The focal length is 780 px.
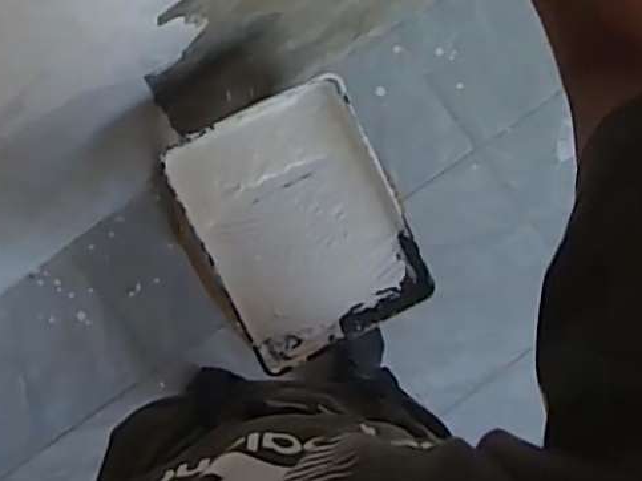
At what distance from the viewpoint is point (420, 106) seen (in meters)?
1.603

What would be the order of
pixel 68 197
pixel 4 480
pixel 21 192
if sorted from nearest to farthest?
pixel 21 192
pixel 68 197
pixel 4 480

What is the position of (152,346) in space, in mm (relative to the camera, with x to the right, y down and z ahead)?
(-328, 205, 1511)

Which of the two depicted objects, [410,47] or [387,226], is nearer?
[387,226]

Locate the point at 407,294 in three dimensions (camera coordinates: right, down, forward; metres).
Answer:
(0.124, 0.077, 1.121)

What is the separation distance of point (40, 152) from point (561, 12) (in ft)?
2.667

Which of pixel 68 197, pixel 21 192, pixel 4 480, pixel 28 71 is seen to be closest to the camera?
pixel 28 71

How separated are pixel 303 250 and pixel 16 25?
51.4 cm

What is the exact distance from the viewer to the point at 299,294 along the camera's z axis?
1.102 m

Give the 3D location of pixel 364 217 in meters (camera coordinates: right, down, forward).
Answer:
(0.062, -0.033, 1.114)

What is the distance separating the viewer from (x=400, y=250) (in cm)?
111.9

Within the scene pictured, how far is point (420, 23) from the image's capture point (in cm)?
158.2

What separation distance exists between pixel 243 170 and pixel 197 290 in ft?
1.533

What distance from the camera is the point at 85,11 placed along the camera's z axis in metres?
0.774

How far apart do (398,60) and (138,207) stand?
23.66 inches

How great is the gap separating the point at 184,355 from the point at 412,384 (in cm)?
47.6

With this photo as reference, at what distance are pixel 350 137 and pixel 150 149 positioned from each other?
0.366 metres

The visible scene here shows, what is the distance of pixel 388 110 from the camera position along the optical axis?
5.249 feet

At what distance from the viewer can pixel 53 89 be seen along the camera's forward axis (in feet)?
2.941

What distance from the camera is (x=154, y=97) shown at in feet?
3.638

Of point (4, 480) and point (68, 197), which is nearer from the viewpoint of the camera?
point (68, 197)

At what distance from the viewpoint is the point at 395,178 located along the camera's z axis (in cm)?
161.6
